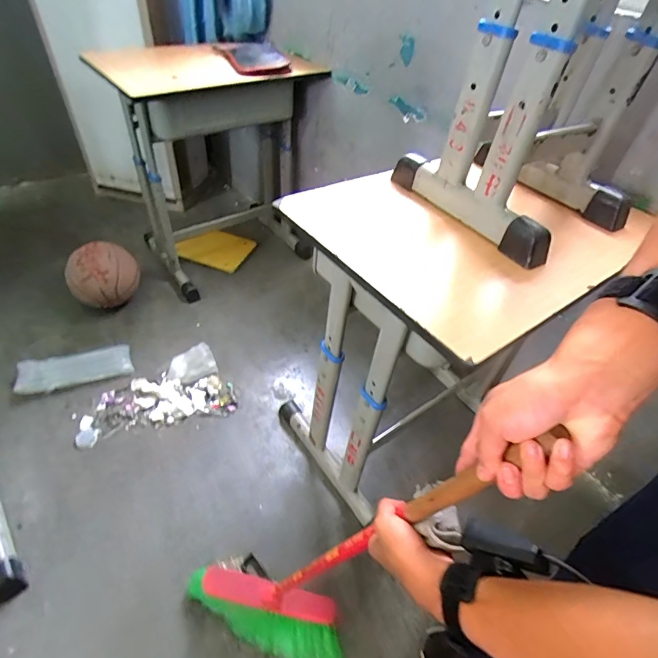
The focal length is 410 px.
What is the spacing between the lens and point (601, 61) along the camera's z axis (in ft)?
2.313

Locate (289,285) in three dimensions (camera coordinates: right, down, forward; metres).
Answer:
(-0.164, -0.177, 1.681)

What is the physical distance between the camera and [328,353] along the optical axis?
0.858m

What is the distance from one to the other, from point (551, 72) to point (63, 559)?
4.304 feet

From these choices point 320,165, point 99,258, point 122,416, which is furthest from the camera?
point 320,165

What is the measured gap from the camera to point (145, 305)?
59.99 inches

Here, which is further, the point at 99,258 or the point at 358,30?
the point at 99,258

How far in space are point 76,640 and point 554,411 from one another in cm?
107.9

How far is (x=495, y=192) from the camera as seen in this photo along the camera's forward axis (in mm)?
649

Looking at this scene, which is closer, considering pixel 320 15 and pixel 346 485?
pixel 346 485

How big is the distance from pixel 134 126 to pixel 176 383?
2.850ft

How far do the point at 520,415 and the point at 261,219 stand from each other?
179.2 cm

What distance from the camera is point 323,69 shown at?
131.7 cm

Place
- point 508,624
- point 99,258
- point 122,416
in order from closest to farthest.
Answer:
1. point 508,624
2. point 122,416
3. point 99,258

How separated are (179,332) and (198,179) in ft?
2.937

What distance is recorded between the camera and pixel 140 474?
1.097 metres

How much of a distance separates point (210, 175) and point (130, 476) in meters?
1.509

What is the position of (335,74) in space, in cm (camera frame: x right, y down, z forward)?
(2.1, -81.2, 130.4)

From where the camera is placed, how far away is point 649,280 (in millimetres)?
276

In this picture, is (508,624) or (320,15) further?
(320,15)

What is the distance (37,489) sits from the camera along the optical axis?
1059 mm

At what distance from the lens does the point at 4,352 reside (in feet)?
4.468

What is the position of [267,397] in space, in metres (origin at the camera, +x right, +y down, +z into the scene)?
(-0.193, 0.215, 1.282)
